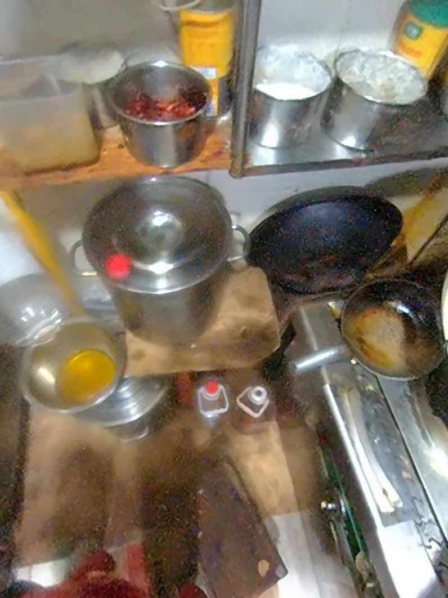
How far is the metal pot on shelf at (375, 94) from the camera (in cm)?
78.2
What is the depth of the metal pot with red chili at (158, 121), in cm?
71.5
